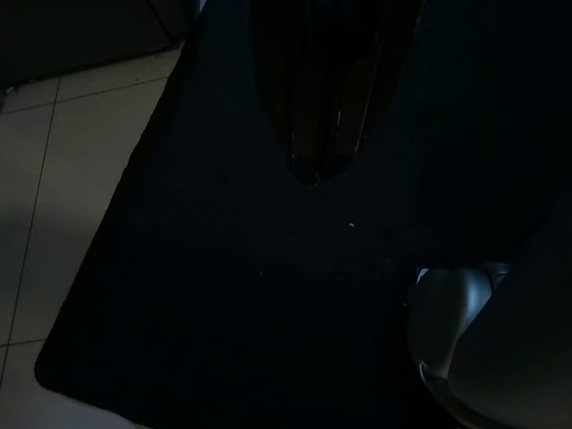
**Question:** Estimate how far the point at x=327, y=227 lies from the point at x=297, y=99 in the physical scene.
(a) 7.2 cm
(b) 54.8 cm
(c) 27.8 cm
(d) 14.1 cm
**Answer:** (b) 54.8 cm

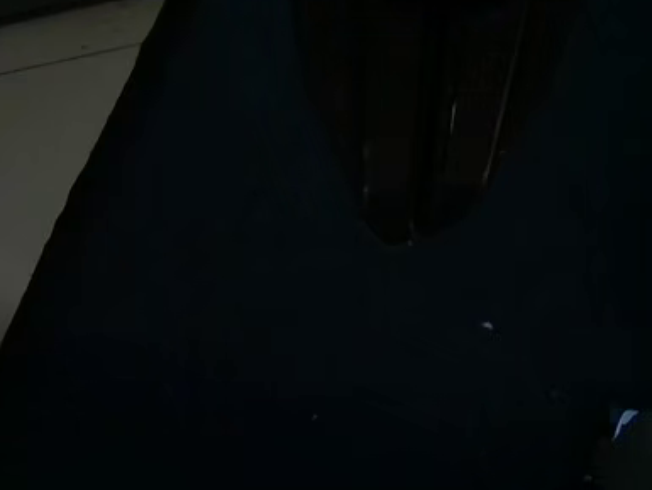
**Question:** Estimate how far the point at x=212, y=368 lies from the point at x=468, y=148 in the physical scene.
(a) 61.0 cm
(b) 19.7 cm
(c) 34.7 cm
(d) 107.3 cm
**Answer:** (a) 61.0 cm

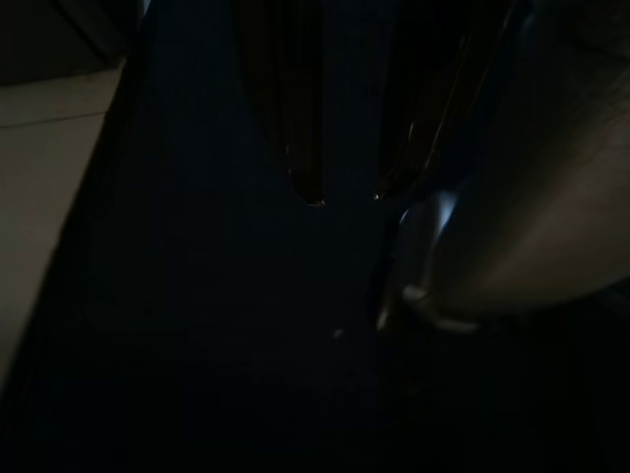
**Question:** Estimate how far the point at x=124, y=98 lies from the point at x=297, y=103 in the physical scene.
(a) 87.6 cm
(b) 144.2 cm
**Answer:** (a) 87.6 cm

